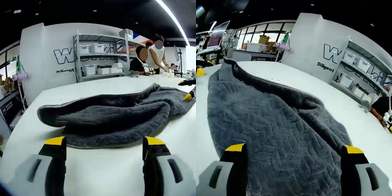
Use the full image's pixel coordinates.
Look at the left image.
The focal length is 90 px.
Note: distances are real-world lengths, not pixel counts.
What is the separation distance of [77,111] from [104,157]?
0.12 metres

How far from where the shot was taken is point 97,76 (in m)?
2.12

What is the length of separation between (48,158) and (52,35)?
283.5 centimetres

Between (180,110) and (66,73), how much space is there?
8.371 ft

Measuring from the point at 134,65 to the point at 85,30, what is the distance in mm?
2083

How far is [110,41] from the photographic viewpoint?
7.920 feet

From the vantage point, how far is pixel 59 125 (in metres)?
0.18

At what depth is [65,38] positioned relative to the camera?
1965 millimetres

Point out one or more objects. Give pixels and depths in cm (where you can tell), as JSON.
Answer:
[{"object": "towel", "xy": [114, 116], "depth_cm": 17.5}, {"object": "white table", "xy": [102, 171], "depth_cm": 9.6}, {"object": "shelving", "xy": [102, 55]}]

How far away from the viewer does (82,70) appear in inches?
96.43

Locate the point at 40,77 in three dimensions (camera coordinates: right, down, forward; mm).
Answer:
(-1591, -566, 1929)

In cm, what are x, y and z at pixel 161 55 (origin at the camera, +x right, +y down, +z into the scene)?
(126.8, -88.8, 125.5)

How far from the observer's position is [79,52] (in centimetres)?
182.7

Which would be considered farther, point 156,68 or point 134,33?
point 134,33

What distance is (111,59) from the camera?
109.41 inches

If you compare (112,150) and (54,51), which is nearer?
(112,150)

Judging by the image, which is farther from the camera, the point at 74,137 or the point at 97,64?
the point at 97,64

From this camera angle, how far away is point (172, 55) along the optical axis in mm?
3883
